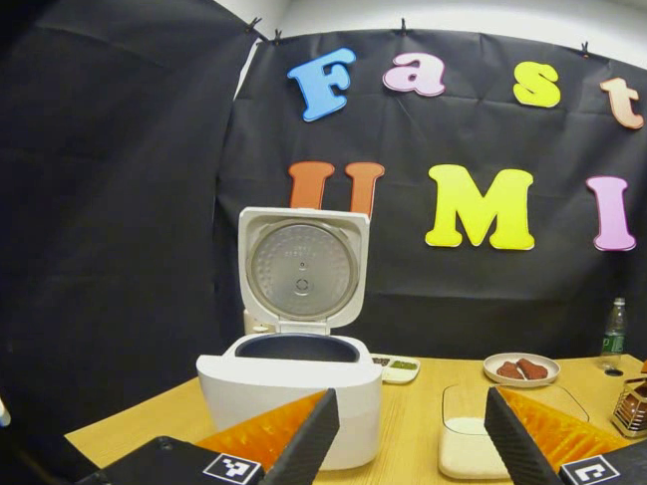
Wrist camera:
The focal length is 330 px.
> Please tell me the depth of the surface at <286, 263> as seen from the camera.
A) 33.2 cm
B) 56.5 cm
B
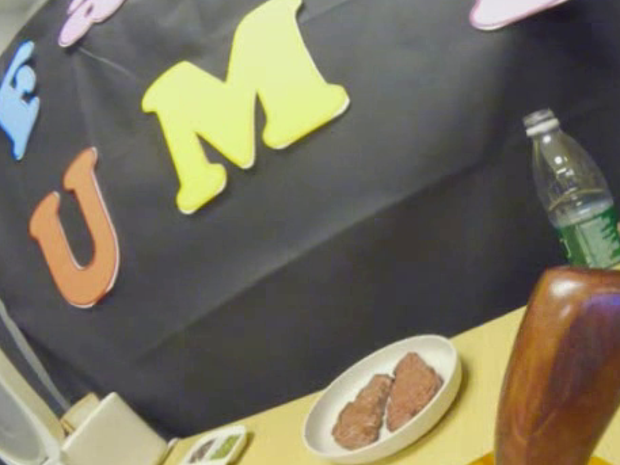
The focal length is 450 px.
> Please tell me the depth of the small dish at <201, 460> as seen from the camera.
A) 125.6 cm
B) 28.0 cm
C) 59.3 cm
C
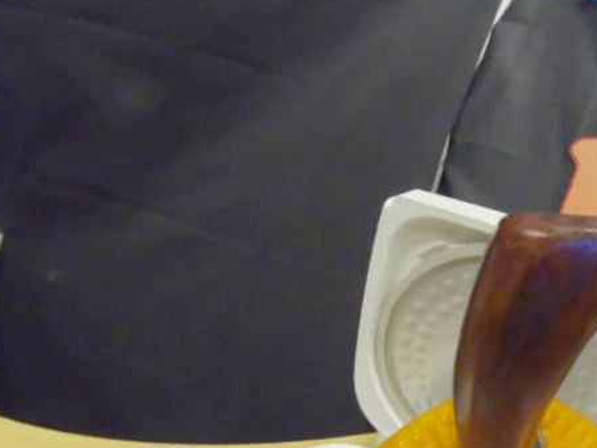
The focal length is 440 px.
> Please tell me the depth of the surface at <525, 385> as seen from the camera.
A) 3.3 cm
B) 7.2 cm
B
